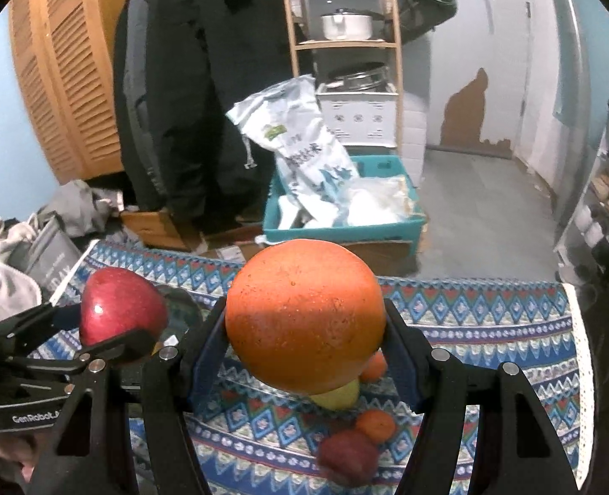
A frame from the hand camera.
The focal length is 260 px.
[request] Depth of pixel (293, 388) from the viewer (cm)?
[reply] 9.0 centimeters.
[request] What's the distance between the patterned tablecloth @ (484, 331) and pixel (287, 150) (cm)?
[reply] About 50.7 centimeters apart.
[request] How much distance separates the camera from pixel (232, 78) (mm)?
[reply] Around 503 millimeters.
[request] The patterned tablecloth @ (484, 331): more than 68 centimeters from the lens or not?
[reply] No.
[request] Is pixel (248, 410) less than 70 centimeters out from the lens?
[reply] Yes.
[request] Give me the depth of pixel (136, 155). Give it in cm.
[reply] Pixel (136, 155) sits about 60.1 centimeters away.
